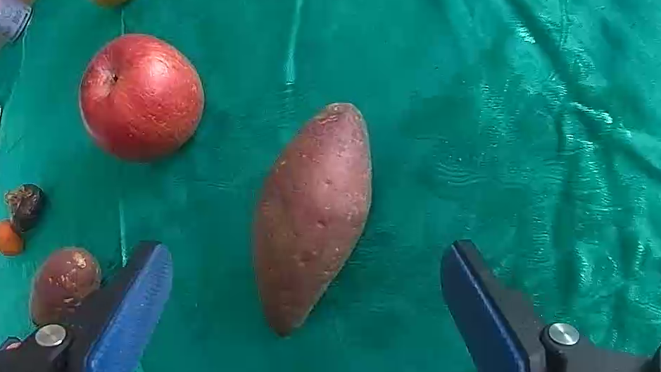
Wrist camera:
[request] False or true: from the camera, it is false that the small sweet potato at x=313, y=214 is left of the red apple at x=141, y=96?
[reply] true
[request] Which would be the incorrect pick if the instruction was 'take the one on the left in this view', the small sweet potato at x=313, y=214 or the red apple at x=141, y=96?
[reply] the small sweet potato
[request] Compared with the red apple at x=141, y=96, does the small sweet potato at x=313, y=214 have more room between it and the photo's bottom edge?
[reply] no
